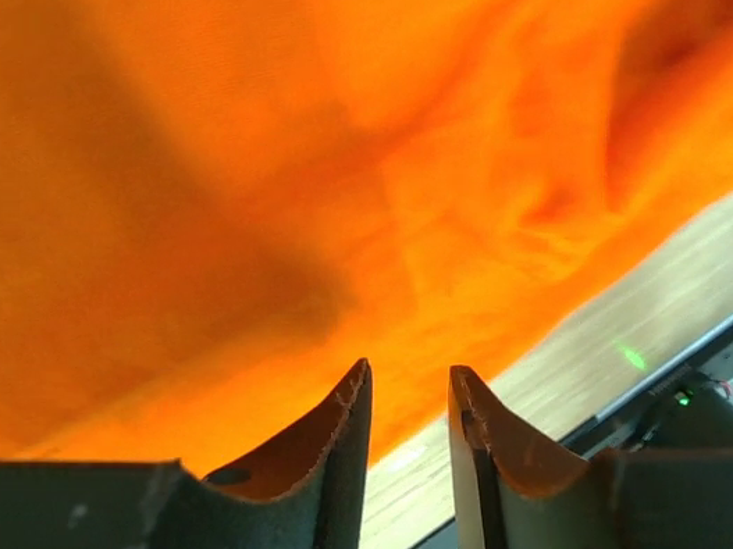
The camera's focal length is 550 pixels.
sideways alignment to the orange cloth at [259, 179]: Left: 3.1 centimeters
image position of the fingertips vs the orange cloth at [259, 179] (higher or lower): Lower
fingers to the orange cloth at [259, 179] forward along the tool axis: 1.1 centimeters
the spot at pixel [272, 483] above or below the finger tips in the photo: Below
